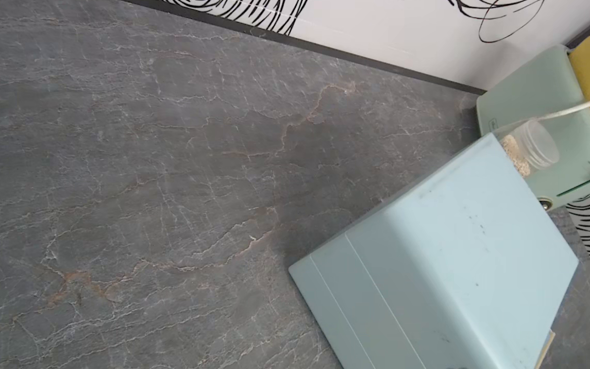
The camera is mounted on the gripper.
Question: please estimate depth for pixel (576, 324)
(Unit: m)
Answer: Around 0.545 metres.

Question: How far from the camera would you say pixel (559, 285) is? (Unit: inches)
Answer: That's 10.5 inches.

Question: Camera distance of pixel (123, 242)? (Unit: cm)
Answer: Maybe 29.0 centimetres.

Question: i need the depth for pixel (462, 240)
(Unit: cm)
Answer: The depth is 23.2 centimetres.

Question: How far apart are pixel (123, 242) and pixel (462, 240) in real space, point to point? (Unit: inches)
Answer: My estimate is 10.3 inches.

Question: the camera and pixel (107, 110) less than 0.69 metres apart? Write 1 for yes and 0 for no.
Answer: 1

